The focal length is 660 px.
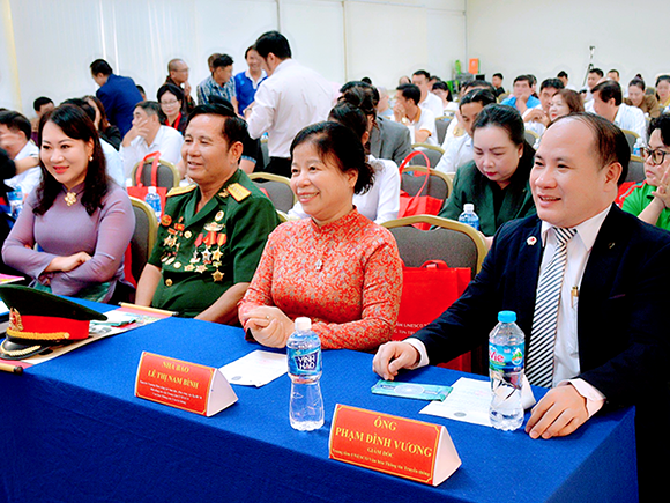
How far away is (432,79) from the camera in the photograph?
11.3 m

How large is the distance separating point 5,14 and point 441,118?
16.9 feet

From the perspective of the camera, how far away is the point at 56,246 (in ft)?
8.20

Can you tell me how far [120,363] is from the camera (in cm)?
156

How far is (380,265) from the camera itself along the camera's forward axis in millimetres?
1701

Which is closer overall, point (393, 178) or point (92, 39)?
point (393, 178)

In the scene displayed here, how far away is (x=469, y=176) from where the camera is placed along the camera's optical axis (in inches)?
109

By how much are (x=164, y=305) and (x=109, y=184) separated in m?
0.57

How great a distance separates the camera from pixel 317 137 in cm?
181

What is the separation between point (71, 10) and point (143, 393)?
797cm

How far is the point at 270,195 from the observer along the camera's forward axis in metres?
3.41

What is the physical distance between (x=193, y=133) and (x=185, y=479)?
1.28 meters

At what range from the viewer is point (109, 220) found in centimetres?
244

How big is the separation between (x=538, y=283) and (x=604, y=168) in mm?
286

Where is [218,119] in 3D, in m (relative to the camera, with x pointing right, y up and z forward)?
(-0.39, 0.44, 2.25)

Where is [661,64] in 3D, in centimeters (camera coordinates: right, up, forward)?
(598, 343, 1211)

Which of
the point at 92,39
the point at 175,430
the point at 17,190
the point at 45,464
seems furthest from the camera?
the point at 92,39

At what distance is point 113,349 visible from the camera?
1.65 meters

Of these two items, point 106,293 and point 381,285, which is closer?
point 381,285

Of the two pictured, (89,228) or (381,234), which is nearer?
(381,234)

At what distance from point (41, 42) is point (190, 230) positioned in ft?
22.4

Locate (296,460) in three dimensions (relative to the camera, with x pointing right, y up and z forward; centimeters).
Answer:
(-6, -35, 110)

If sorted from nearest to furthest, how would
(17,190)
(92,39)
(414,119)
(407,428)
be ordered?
(407,428) < (17,190) < (414,119) < (92,39)
